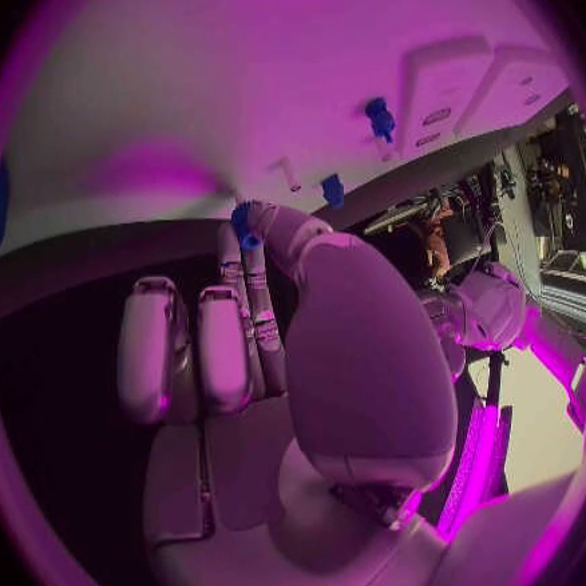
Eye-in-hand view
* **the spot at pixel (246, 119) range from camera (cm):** 7
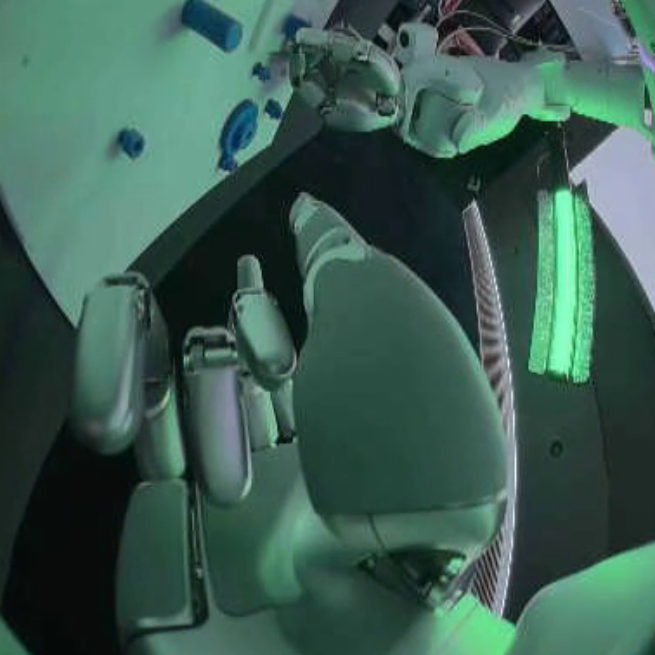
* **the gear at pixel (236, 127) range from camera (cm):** 22
